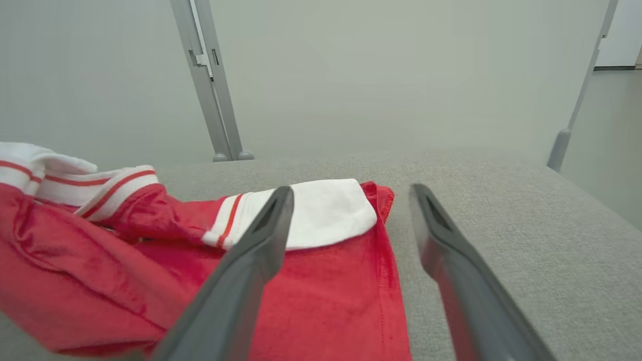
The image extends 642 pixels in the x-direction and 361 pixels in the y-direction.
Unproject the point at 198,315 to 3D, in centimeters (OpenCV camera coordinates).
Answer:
(-2.6, 2.9, 6.3)

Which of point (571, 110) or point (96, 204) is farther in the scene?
point (571, 110)

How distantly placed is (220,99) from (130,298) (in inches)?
24.93

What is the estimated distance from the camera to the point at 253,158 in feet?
2.67

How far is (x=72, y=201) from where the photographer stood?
0.21 meters

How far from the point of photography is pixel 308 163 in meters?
0.44

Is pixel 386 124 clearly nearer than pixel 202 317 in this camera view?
No

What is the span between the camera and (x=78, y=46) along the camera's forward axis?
26.14 inches

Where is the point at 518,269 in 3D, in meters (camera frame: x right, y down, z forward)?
(0.173, 0.078, 0.241)

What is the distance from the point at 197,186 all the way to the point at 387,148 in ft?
1.82

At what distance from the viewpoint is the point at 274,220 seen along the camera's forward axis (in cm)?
9.3

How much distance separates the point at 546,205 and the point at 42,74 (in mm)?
1043

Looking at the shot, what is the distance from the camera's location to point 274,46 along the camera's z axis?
67.4cm

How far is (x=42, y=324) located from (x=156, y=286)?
6.4 cm

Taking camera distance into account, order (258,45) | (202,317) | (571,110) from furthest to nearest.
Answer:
(571,110)
(258,45)
(202,317)

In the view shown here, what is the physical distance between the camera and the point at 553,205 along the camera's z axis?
31.6 centimetres

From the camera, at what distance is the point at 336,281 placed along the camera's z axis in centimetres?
23.8

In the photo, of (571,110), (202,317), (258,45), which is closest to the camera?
(202,317)

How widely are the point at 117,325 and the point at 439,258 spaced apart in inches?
7.69

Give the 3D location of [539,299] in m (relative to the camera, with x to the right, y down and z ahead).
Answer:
(0.173, 0.095, 0.216)

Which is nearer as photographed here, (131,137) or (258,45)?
(258,45)

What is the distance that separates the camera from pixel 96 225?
8.79 inches

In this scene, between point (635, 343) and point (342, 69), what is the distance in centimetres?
67.5
